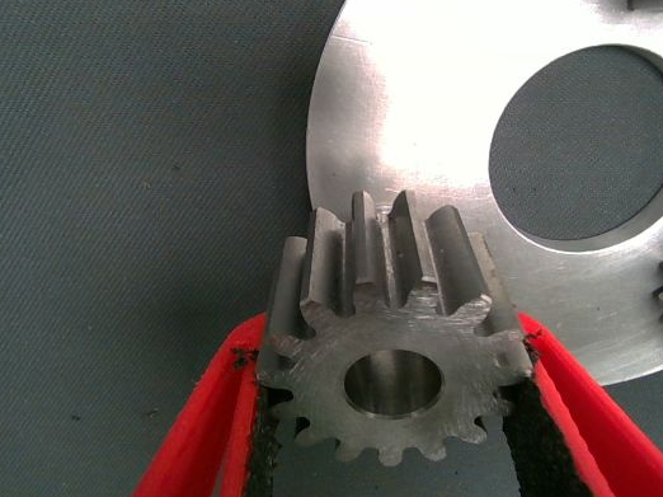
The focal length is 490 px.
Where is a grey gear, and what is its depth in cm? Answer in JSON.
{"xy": [393, 337], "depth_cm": 7.1}
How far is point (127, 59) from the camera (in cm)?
11.4
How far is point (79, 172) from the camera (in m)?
0.123
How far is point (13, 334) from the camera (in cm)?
14.0
